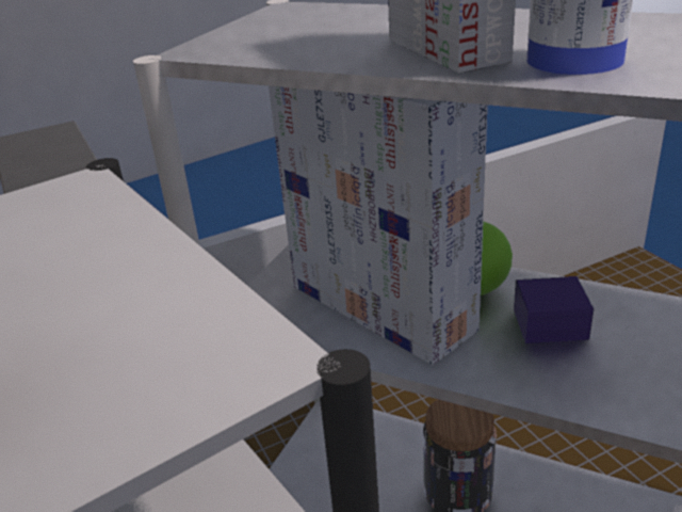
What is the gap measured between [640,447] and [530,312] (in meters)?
0.125

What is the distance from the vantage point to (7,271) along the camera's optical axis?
367 millimetres

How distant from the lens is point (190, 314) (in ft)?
1.058

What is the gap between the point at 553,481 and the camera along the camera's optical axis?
2.411ft

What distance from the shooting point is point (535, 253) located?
1025mm

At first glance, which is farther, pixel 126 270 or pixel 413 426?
pixel 413 426

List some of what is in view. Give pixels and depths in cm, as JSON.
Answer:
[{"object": "box", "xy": [386, 210], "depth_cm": 51.4}, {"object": "jar", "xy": [458, 458], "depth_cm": 65.5}, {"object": "block", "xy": [552, 309], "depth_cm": 54.7}]

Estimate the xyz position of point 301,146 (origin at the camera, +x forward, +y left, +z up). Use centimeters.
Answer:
(55.9, 3.2, 8.6)

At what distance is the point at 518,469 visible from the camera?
2.464 feet

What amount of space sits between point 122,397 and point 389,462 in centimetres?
54.2

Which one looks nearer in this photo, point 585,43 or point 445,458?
point 585,43

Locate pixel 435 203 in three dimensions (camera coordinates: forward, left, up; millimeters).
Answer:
(478, -64, 36)

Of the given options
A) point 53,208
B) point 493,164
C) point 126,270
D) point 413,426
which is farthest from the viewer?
point 493,164

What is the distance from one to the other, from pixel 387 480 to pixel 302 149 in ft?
1.260

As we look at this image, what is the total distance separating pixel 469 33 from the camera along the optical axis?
406 mm

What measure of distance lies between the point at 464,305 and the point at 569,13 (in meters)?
0.240

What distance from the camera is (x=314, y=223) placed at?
0.589 m

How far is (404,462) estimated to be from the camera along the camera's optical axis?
30.35 inches
